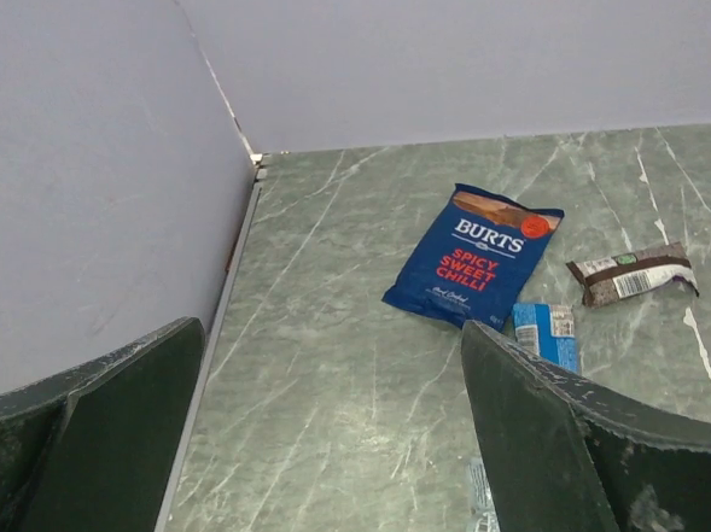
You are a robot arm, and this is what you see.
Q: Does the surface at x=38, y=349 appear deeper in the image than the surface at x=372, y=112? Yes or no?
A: no
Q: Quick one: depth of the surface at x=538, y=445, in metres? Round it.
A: 0.10
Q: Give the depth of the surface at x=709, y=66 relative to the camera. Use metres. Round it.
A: 0.56
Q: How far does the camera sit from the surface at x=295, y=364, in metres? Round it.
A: 0.51
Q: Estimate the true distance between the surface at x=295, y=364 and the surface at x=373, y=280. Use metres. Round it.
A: 0.13
